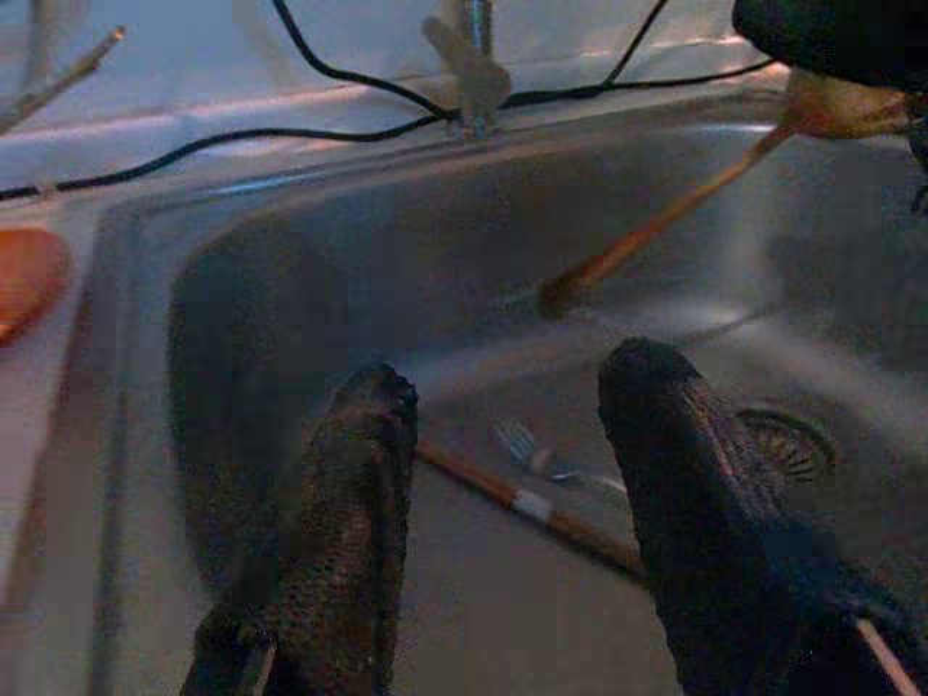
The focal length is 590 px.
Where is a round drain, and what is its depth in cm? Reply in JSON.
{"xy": [798, 450], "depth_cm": 42.6}
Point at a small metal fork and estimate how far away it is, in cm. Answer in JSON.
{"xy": [537, 457], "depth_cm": 41.2}
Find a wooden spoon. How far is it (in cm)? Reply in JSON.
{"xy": [34, 254], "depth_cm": 26.9}
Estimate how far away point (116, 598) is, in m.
0.140
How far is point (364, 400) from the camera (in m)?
0.088
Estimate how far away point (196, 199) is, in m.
0.362
